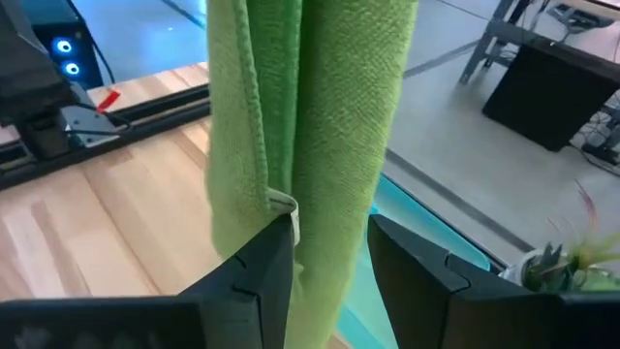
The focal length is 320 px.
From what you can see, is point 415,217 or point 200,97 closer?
point 415,217

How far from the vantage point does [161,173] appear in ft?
1.61

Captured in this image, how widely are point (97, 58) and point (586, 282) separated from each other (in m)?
2.07

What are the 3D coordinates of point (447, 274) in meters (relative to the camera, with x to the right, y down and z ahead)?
(0.029, 0.021, 0.066)

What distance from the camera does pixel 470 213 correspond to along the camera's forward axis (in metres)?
1.76

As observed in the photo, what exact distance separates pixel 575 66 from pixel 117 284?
105.61 inches

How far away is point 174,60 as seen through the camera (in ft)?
7.58

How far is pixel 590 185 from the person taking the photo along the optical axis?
82.65 inches

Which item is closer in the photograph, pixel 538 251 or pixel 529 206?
pixel 538 251

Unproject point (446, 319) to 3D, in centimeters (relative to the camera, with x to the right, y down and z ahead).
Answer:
(2.7, 2.8, 6.1)

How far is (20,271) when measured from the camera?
0.36 meters

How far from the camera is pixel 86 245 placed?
390 mm

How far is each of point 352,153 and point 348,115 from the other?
14mm

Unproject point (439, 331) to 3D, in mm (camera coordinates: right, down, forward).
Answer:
(26, 32, 64)

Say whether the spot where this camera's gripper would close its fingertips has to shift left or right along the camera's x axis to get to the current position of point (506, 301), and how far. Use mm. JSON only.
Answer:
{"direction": "right", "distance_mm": 18}

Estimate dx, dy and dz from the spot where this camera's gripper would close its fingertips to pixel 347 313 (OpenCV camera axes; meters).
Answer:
(0.035, 0.150, 0.273)

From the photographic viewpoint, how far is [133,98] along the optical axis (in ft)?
1.99

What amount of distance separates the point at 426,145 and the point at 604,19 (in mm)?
1857

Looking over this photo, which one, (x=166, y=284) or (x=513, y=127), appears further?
(x=513, y=127)

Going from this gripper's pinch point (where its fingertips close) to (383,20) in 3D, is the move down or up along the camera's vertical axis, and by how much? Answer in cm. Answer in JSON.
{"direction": "up", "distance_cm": 6.3}

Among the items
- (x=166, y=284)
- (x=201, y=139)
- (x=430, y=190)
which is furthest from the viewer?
(x=430, y=190)

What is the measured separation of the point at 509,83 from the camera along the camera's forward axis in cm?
232.5

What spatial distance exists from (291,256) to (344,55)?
0.201ft

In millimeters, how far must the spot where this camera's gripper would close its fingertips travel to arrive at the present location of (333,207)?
14

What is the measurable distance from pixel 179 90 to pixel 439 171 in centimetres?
172.4

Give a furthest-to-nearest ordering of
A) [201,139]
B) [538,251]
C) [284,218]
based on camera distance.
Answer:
[201,139], [538,251], [284,218]

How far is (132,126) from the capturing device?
52.6 cm
